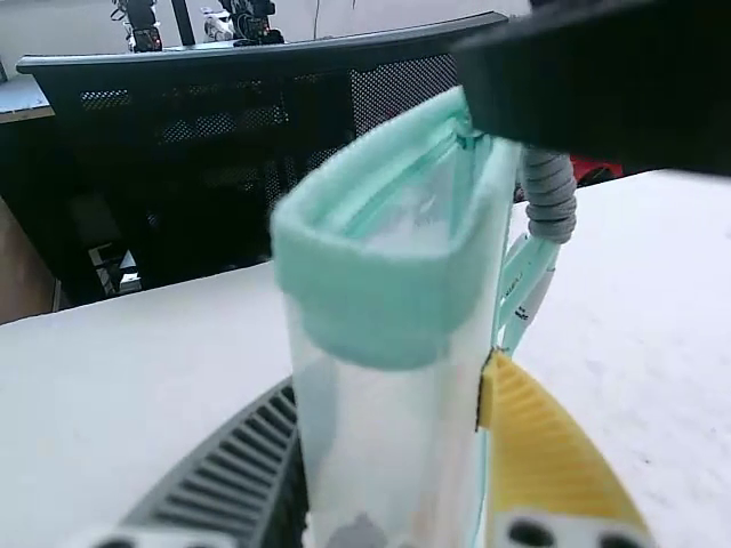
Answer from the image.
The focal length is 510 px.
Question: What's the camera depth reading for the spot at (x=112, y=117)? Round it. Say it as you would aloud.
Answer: Forty-seven centimetres

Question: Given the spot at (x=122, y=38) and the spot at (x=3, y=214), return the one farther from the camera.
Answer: The spot at (x=122, y=38)

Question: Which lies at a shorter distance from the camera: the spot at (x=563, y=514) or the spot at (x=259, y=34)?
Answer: The spot at (x=563, y=514)

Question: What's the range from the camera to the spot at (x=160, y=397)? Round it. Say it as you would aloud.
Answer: Thirty-five centimetres

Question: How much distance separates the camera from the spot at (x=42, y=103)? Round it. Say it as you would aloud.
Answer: One hundred nineteen centimetres

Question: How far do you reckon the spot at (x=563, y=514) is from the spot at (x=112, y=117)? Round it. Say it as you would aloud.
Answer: Fifty centimetres

